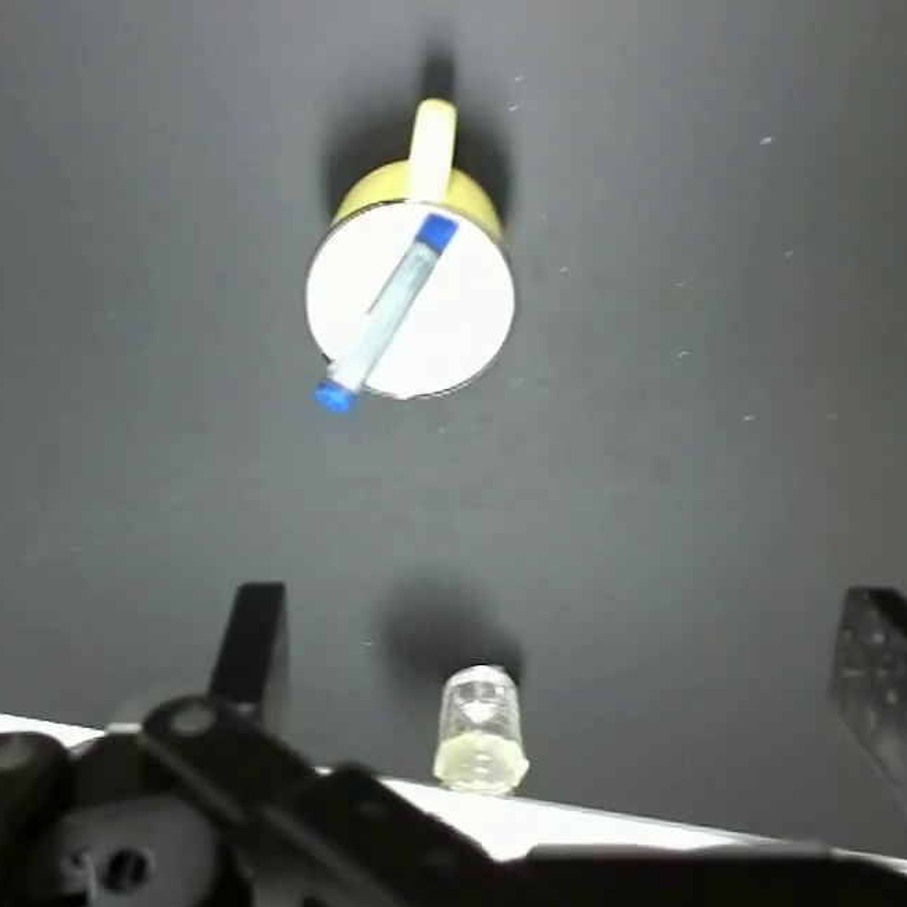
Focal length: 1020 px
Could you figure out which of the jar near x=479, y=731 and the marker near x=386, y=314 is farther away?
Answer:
jar
